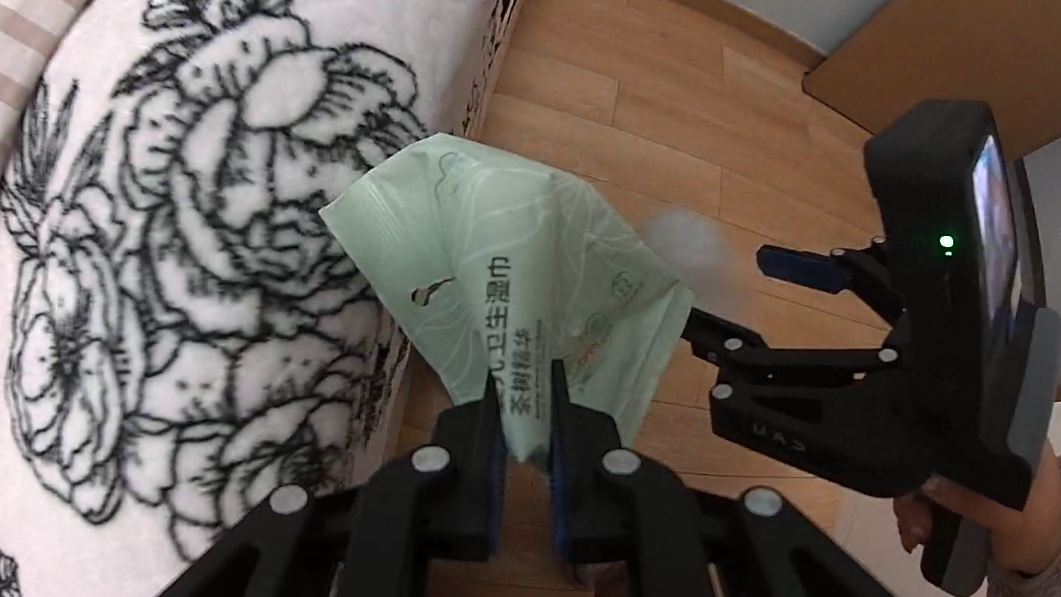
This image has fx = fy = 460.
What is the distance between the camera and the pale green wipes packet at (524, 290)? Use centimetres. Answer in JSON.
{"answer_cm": 11.0}
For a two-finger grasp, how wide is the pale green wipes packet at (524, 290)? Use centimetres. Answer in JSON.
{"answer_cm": 7.7}
